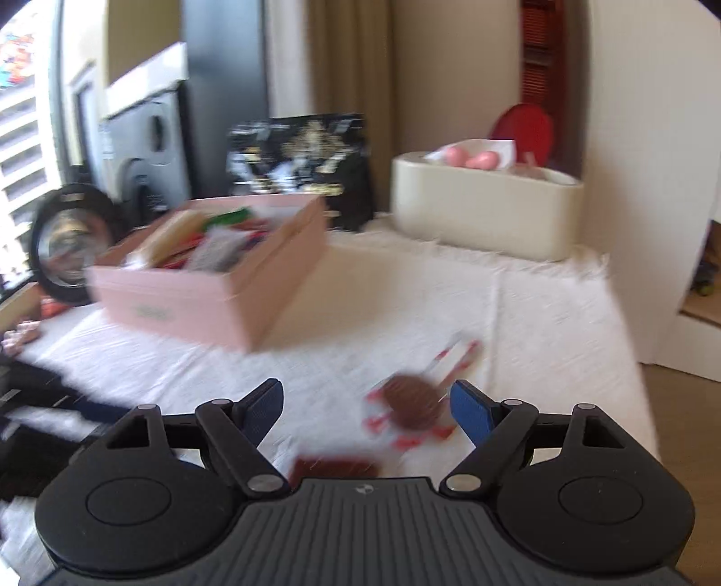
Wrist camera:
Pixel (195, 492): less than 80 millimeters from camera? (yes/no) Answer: Yes
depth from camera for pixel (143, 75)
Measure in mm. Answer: I'd say 694 millimeters.
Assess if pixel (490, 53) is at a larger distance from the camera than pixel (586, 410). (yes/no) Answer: Yes
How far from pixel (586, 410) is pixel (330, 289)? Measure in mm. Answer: I get 269 millimeters.
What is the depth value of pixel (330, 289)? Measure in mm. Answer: It's roughly 324 millimeters from the lens.
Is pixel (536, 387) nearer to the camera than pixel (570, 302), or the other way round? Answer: Pixel (536, 387) is closer to the camera.
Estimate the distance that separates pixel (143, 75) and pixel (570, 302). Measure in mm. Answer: I get 1214 millimeters.
